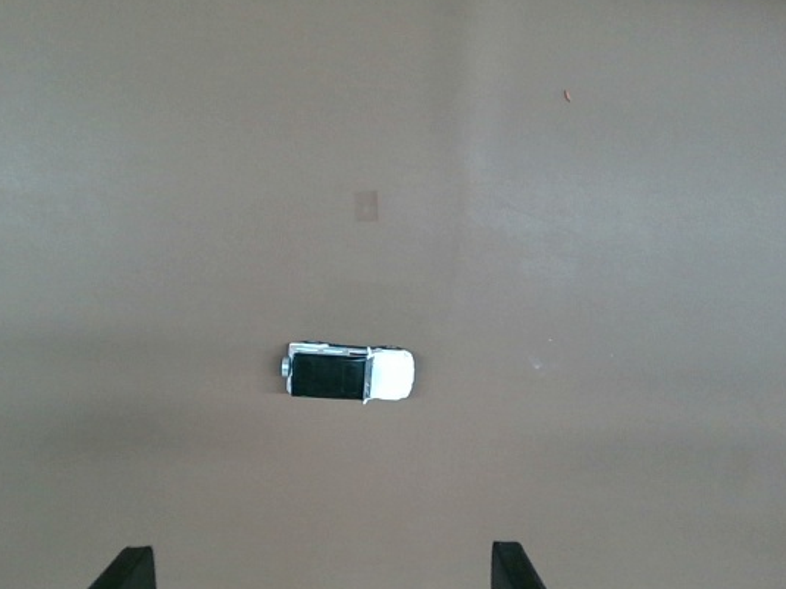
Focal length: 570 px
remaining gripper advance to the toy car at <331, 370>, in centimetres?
Still 38.9 cm.
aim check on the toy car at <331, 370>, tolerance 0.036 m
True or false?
True.
